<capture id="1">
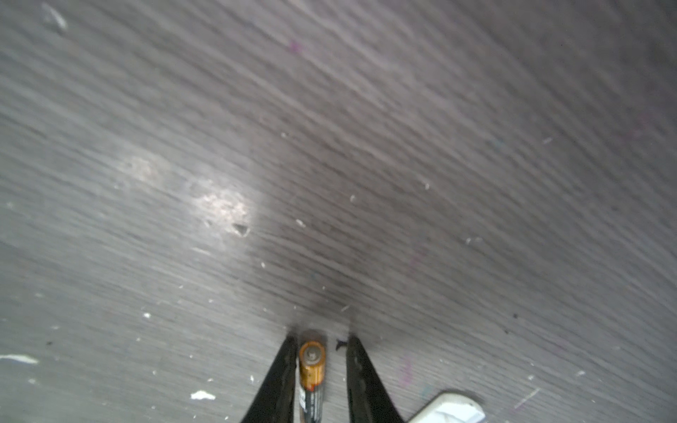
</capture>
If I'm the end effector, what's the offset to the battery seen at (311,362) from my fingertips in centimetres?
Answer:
left by 0.4, down by 0.2, back by 0.3
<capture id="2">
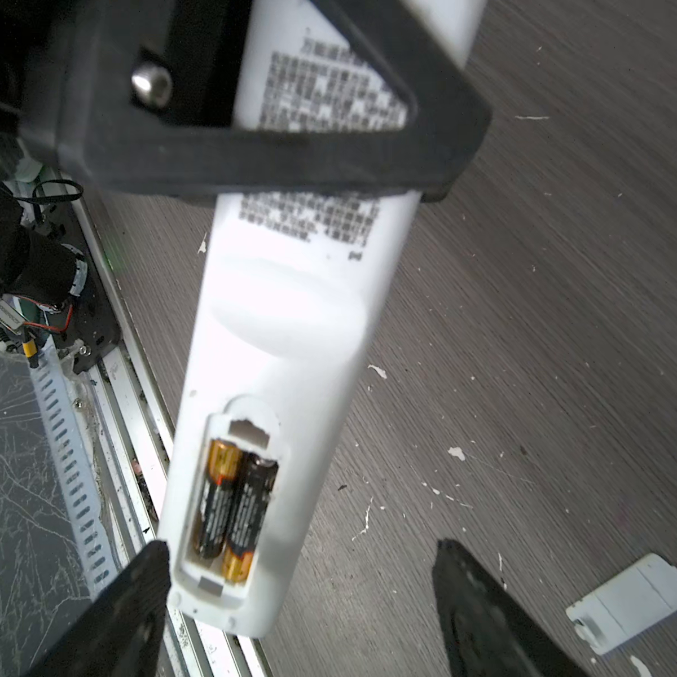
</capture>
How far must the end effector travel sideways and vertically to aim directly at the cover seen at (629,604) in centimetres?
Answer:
right by 18.5, down by 13.2
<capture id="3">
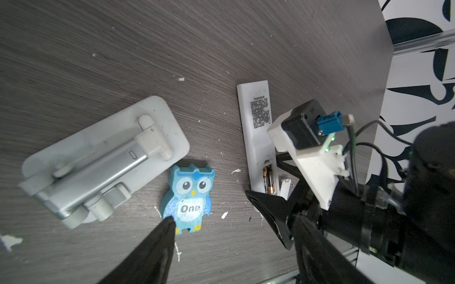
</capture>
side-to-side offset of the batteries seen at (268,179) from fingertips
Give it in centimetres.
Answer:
right by 5.5
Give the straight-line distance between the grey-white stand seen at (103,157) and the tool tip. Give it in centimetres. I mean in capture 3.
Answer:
11.2
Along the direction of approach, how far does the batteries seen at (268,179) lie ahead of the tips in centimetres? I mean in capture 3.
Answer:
12.5
